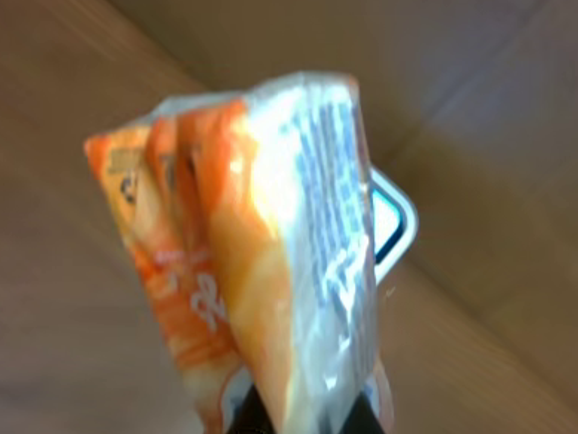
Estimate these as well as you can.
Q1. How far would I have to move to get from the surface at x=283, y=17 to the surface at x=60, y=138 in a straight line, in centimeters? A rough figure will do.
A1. 19 cm

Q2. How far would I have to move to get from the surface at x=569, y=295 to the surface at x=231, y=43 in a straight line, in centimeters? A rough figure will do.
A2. 34 cm

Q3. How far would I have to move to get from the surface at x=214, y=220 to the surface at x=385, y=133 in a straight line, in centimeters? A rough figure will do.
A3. 32 cm

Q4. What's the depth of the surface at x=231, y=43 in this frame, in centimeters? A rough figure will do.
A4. 42 cm

